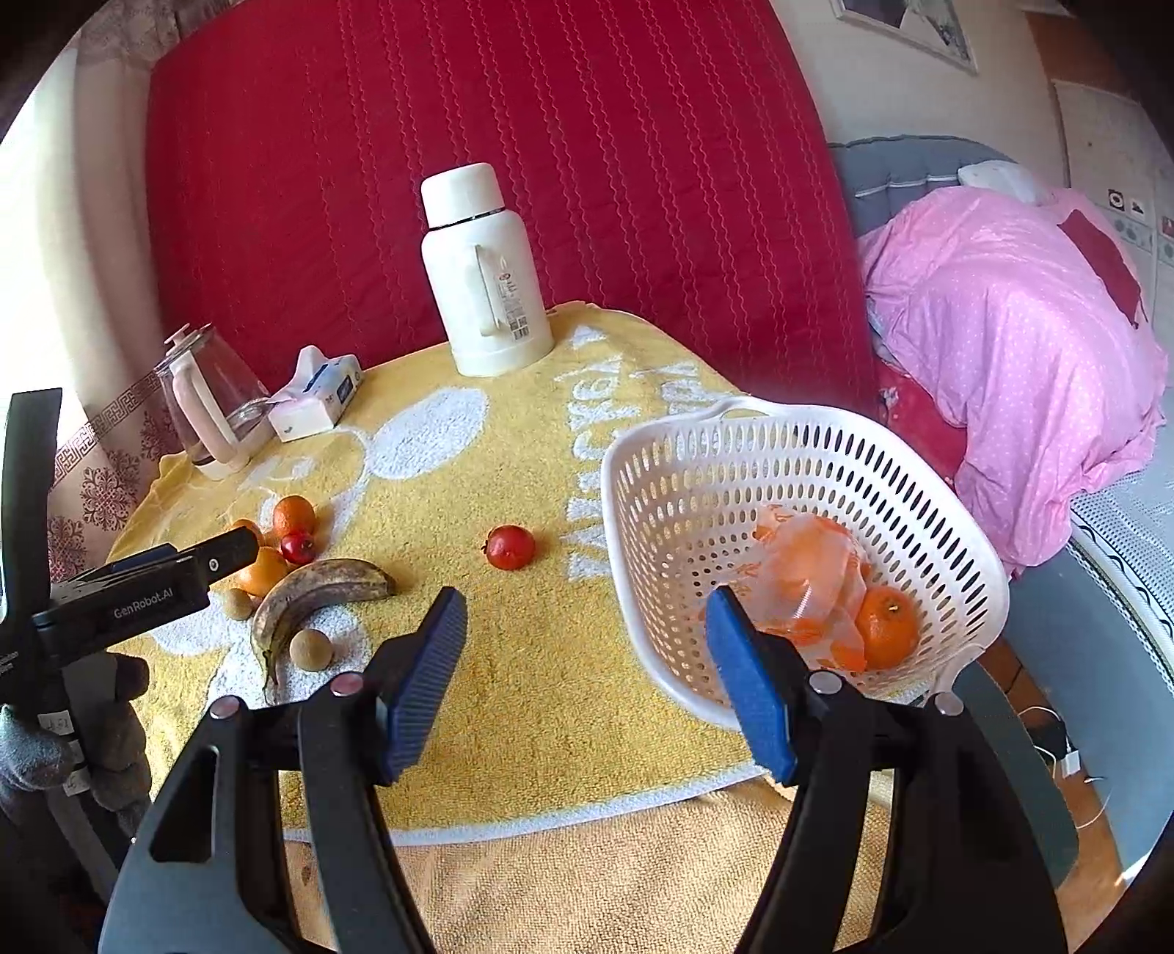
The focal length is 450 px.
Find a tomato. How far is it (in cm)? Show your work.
Pixel: (507, 548)
Edges: (486, 541), (534, 554)
Size in the image = √((534 − 486)² + (554 − 541)²) = 50 px
Real size ≈ 2.9 cm
Distance = focal length × real size / size in the image = 450 × 2.9 / 50 = 26.1 cm
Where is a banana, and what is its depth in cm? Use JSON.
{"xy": [320, 584], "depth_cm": 25.4}
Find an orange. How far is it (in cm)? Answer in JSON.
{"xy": [886, 621], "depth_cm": 15.3}
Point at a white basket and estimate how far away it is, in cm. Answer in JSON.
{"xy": [687, 481], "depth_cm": 23.6}
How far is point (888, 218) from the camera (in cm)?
99.7
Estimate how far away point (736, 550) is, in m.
0.242
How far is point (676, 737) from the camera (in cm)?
16.6
